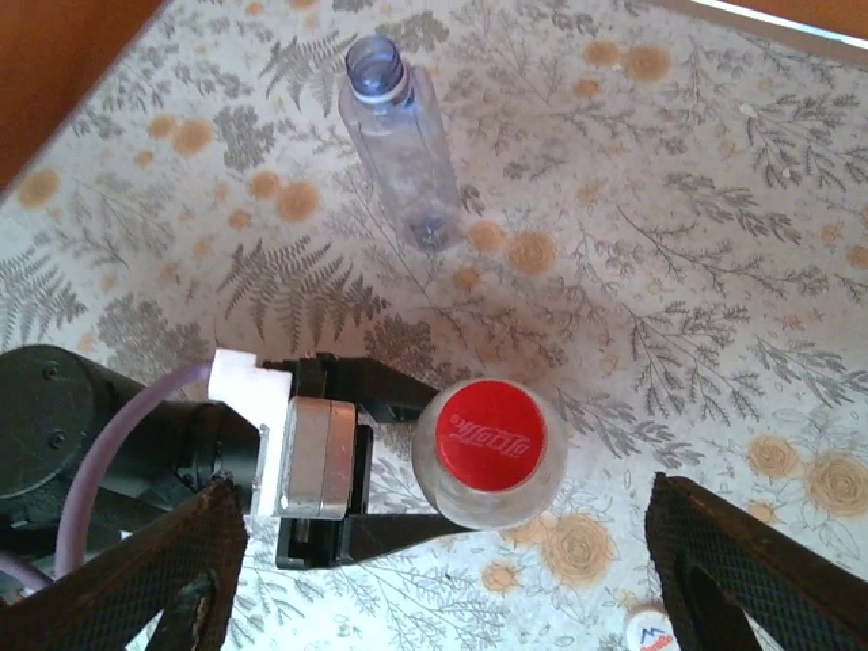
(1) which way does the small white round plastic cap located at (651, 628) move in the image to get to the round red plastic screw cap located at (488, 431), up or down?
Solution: Up
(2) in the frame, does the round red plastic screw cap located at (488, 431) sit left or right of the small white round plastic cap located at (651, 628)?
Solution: Left
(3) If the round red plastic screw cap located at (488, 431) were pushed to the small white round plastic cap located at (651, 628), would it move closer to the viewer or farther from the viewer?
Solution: Farther
